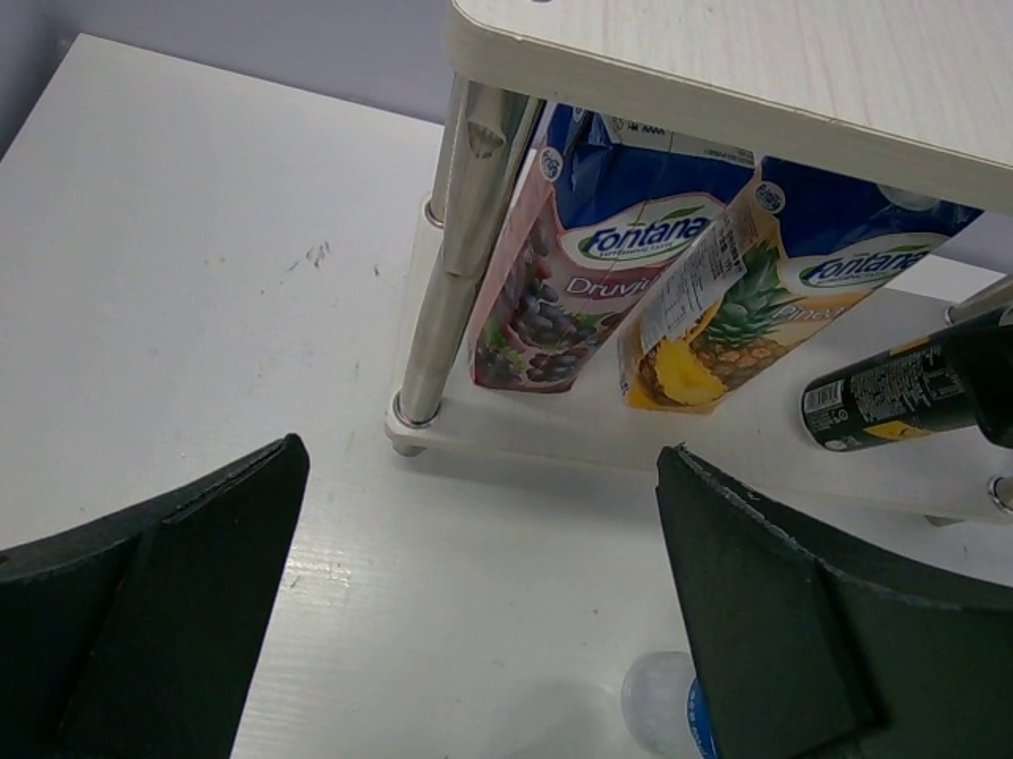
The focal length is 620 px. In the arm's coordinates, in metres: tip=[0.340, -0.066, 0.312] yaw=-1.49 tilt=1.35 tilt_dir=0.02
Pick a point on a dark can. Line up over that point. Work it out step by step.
Dark can: pixel (944, 380)
Where the gripper would land: (386, 603)
Error right in the picture ≈ 0.280 m
Error up in the picture ≈ 0.106 m
Picture right, in the arm's axes = (cos(yaw), sin(yaw)) = (cos(-1.49), sin(-1.49)) = (0.081, -0.997)
Picture up, in the arm's axes = (-sin(yaw), cos(yaw)) = (0.997, 0.081)
Move = error right · picture right + error up · picture up = 0.280 · (0.081, -0.997) + 0.106 · (0.997, 0.081) = (0.128, -0.271) m
New position = tip + move = (0.340, -0.066) + (0.128, -0.271) = (0.468, -0.337) m
Length of the move = √(0.128² + (-0.271)²) = 0.300 m
Lined up before the move (within 0.02 m)? 0.300 ≥ 0.02, so no
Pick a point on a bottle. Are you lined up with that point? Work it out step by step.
Bottle: pixel (667, 718)
Where the gripper would land: (386, 603)
Error right in the picture ≈ 0.194 m
Error up in the picture ≈ -0.067 m
Picture right, in the arm's axes = (cos(yaw), sin(yaw)) = (cos(-1.49), sin(-1.49)) = (0.081, -0.997)
Picture up, in the arm's axes = (-sin(yaw), cos(yaw)) = (0.997, 0.081)
Move = error right · picture right + error up · picture up = 0.194 · (0.081, -0.997) + (-0.067) · (0.997, 0.081) = (-0.051, -0.199) m
New position = tip + move = (0.340, -0.066) + (-0.051, -0.199) = (0.289, -0.265) m
Length of the move = √((-0.051)² + (-0.199)²) = 0.205 m
Lined up (within 0.02 m)? 0.205 ≥ 0.02, so no
